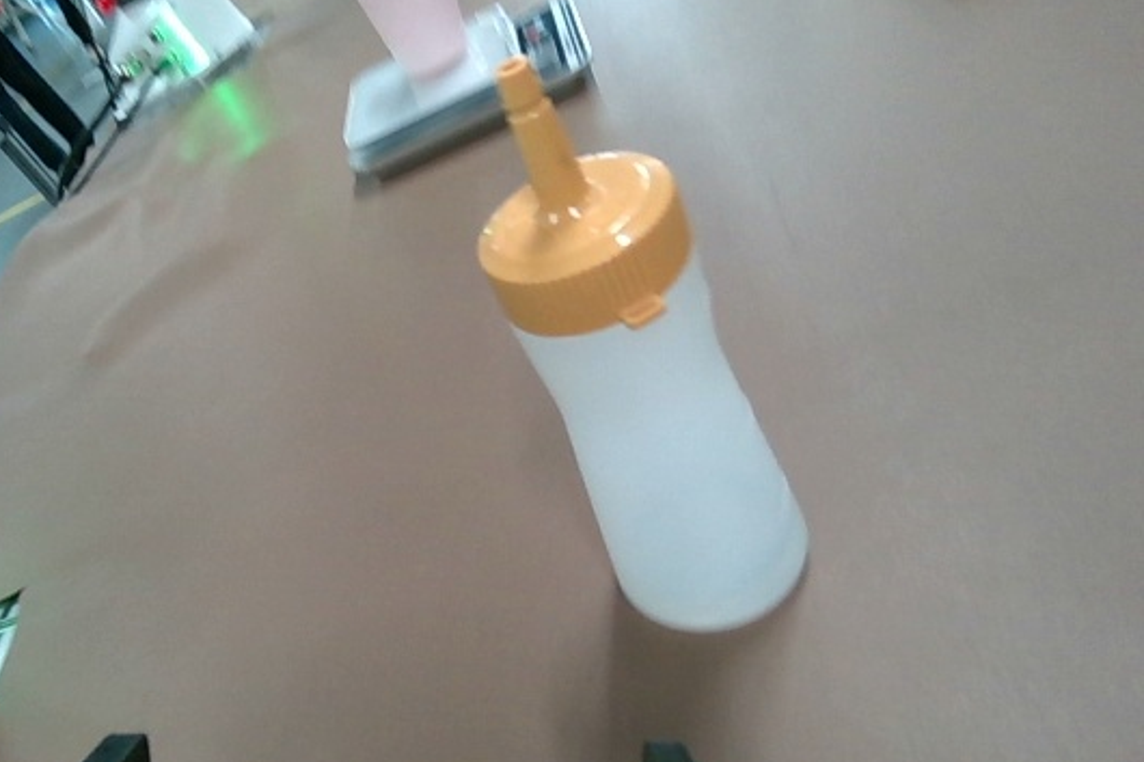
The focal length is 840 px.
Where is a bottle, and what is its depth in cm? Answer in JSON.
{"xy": [590, 260], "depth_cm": 19.5}
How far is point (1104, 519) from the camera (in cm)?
26.0
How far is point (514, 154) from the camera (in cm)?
59.6
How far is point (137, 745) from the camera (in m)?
0.145
